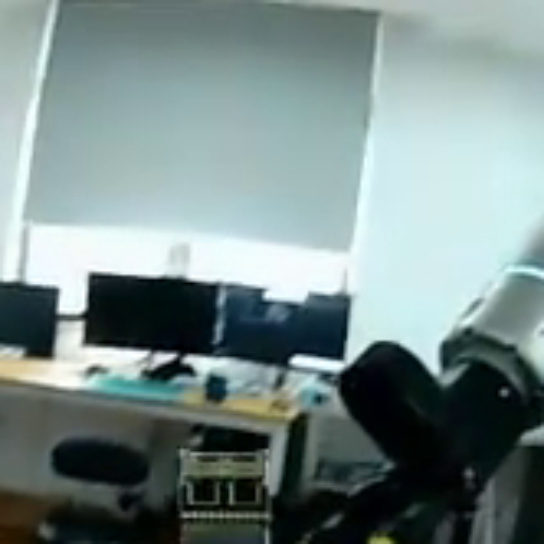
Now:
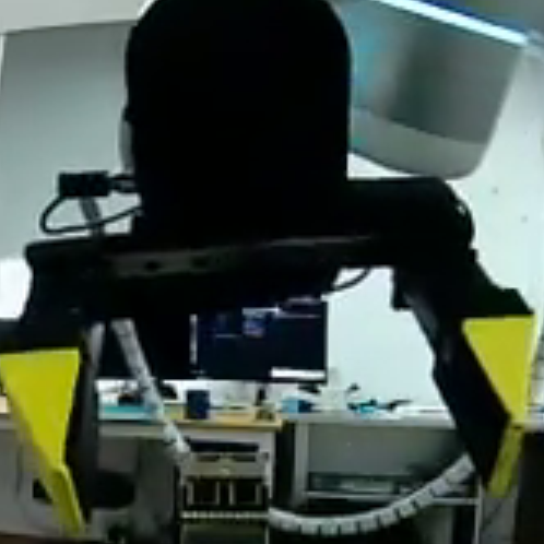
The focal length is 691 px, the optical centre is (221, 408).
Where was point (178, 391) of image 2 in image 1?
[199, 371]
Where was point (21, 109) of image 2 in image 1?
[70, 75]
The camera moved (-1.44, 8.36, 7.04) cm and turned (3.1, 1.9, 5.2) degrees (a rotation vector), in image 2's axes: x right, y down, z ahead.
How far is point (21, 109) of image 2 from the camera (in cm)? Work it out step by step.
Same point in image 1: (70, 75)
Lens distortion: too large to triangulate
Depth ≈ 314.5 cm
